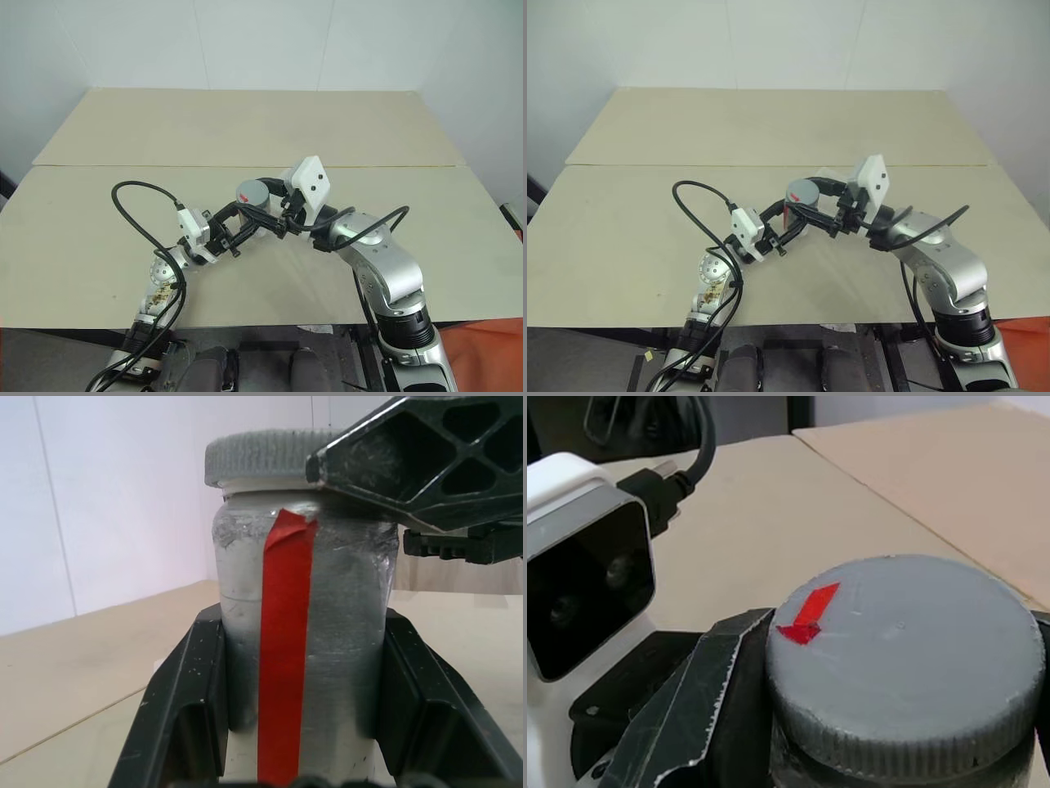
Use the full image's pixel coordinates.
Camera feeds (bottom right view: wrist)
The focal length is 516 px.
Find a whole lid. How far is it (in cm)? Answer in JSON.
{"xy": [905, 657], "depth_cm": 8.3}
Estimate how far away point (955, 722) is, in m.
0.073
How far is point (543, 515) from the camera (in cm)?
11.9
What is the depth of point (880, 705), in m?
0.075
